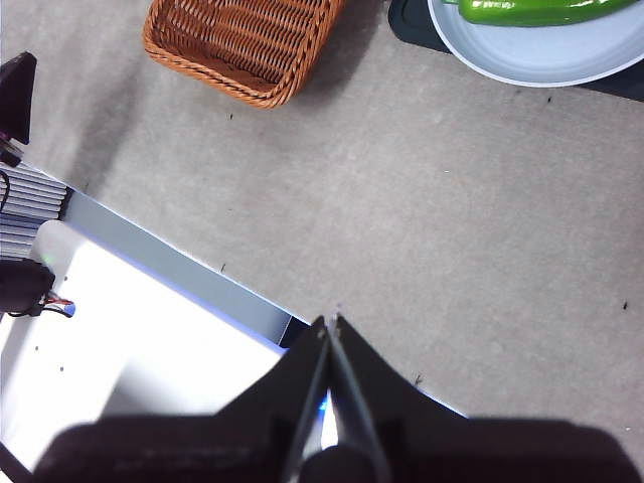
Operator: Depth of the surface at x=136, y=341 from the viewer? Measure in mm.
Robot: Approx. 530 millimeters.
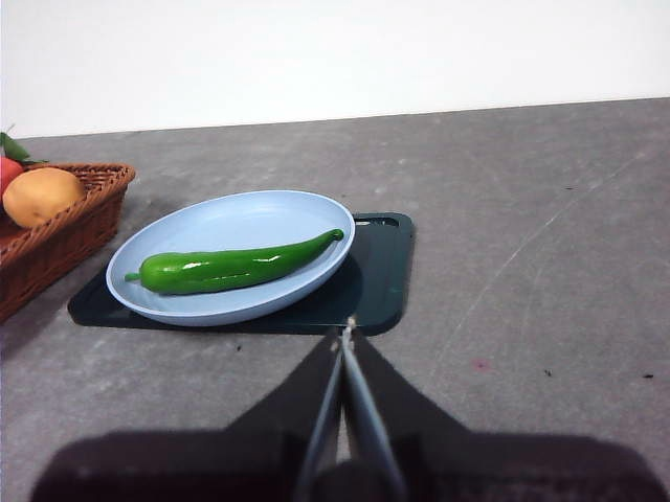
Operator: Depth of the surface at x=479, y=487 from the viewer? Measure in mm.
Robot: Approx. 53 millimeters.
